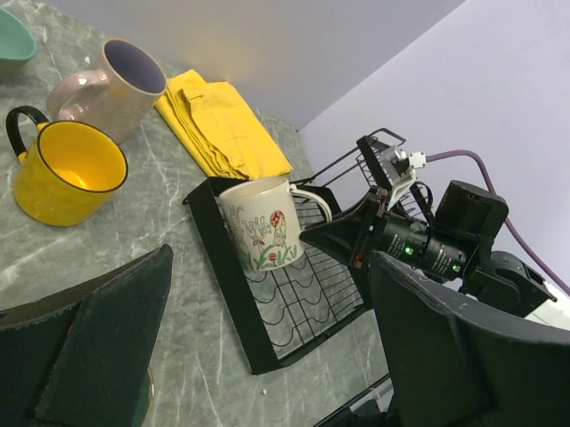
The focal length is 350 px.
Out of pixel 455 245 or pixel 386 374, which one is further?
pixel 386 374

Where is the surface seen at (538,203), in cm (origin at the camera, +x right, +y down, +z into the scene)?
(51.2, -2.5, 69.3)

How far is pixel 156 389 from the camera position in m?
0.380

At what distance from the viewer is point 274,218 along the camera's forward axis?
468mm

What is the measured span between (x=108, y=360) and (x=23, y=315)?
1.10 inches

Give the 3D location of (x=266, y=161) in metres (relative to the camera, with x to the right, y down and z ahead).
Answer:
(-0.036, -0.116, 0.745)

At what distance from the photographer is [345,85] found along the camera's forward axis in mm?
952

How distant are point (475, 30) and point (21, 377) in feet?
3.249

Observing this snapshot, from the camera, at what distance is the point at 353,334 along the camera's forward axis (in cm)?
73.6

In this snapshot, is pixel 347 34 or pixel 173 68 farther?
pixel 347 34

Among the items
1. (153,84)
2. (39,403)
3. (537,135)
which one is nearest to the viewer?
(39,403)

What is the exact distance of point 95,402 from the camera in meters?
0.090

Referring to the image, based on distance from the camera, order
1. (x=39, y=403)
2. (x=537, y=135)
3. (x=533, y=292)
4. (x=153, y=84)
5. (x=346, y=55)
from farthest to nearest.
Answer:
(x=346, y=55)
(x=537, y=135)
(x=153, y=84)
(x=533, y=292)
(x=39, y=403)

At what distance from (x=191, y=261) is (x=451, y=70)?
0.740m

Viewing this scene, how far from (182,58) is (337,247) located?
0.515 meters

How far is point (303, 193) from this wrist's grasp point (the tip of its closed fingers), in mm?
329

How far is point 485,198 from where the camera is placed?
1.293 ft

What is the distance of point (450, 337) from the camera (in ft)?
0.251

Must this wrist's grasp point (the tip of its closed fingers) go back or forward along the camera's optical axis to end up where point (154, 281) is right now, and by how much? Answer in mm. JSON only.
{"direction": "back", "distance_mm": 20}

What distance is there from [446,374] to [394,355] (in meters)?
0.038

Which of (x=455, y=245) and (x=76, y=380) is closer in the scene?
(x=76, y=380)

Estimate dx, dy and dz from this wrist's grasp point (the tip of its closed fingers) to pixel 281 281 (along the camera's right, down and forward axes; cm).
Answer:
(0.3, 9.6, 45.4)

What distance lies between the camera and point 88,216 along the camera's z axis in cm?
39.4

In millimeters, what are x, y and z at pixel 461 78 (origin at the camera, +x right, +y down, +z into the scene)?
(414, -319, 802)

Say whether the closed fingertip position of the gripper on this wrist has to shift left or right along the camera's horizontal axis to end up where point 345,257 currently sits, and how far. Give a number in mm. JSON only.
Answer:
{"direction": "right", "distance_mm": 88}

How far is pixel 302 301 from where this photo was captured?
0.620m

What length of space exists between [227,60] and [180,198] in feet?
1.224
